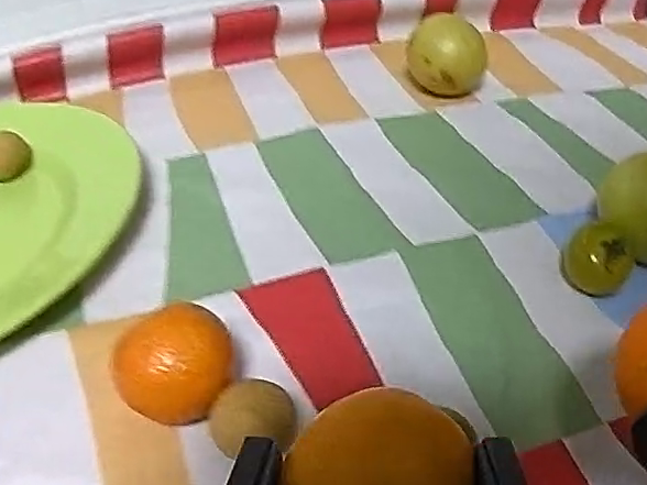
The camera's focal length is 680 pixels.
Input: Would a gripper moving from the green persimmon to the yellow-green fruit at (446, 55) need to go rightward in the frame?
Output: No.
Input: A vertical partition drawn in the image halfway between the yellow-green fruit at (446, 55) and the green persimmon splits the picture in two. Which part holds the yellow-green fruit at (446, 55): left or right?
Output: Left.
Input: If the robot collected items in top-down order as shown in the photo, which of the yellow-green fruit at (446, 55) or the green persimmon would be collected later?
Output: The green persimmon.
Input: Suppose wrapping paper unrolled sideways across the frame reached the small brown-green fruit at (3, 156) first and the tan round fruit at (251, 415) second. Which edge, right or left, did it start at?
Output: Left.
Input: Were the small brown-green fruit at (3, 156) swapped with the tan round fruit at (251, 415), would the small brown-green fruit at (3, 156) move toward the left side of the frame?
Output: No.
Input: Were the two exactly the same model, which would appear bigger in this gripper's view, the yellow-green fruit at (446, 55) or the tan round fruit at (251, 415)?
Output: The tan round fruit.
